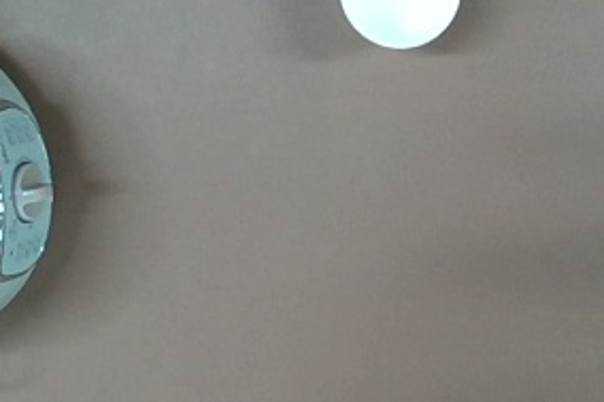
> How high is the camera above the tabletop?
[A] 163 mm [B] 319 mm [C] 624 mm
[C]
